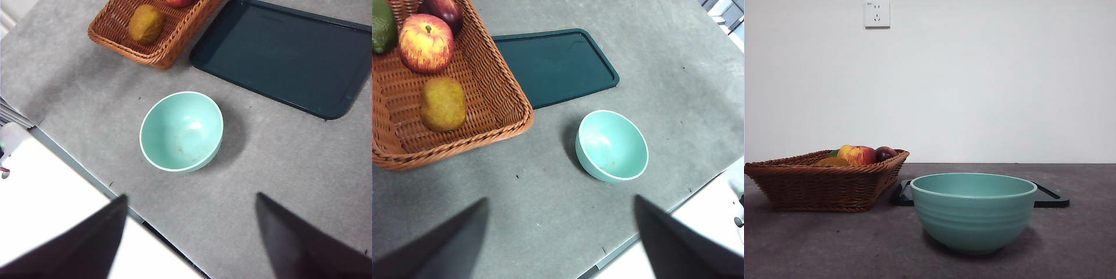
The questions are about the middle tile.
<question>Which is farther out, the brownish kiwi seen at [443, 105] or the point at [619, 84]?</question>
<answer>Between the brownish kiwi seen at [443, 105] and the point at [619, 84], the one lying at greater depth is the point at [619, 84].</answer>
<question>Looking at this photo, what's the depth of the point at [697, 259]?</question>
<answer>Looking through the camera, the point at [697, 259] is about 7.3 cm away.</answer>
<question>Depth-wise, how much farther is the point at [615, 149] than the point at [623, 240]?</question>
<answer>The camera's distance to the point at [615, 149] is greater than its distance to the point at [623, 240] by 6.5 cm.</answer>
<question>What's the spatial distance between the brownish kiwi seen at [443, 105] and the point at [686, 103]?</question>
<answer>The actual distance between the brownish kiwi seen at [443, 105] and the point at [686, 103] is close to 52.8 cm.</answer>
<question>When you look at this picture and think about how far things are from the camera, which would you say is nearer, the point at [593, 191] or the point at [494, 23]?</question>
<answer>Between the point at [593, 191] and the point at [494, 23], the lens is nearest to the point at [593, 191].</answer>
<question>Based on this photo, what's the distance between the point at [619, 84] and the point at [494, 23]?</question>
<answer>A straight line from the point at [619, 84] to the point at [494, 23] would be 27.7 cm long.</answer>
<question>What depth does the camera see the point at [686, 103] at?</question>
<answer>The camera sees the point at [686, 103] at a depth of 61.9 cm.</answer>
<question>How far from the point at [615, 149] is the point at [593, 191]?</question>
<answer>In the real scene, the point at [593, 191] and the point at [615, 149] are separated by 8.8 cm, point to point.</answer>
